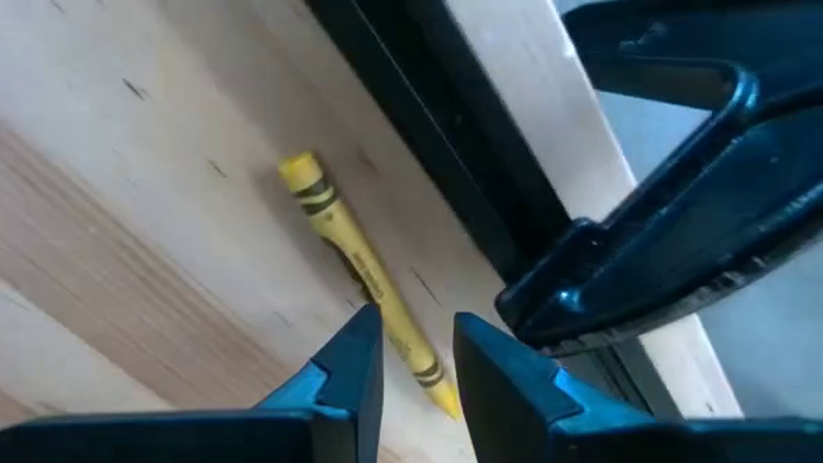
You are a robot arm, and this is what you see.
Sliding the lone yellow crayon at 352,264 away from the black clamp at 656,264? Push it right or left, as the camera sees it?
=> Left.
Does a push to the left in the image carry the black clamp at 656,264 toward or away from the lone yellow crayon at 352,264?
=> Toward.
